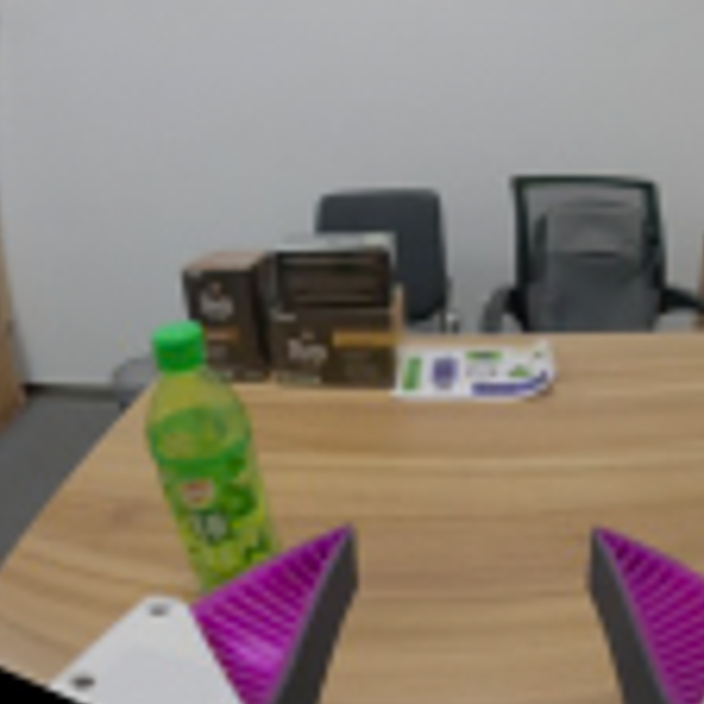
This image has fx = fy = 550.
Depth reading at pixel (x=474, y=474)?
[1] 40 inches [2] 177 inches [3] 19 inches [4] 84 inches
3
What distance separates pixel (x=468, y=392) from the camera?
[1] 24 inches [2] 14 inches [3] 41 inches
1
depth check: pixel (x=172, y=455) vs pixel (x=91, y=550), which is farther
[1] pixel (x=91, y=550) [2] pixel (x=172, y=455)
1
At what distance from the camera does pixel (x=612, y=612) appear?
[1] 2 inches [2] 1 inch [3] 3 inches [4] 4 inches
4
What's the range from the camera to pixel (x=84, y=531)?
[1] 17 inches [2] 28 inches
1
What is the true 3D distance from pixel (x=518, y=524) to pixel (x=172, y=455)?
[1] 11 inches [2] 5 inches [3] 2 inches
1
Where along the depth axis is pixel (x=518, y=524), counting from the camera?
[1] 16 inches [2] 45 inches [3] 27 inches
1
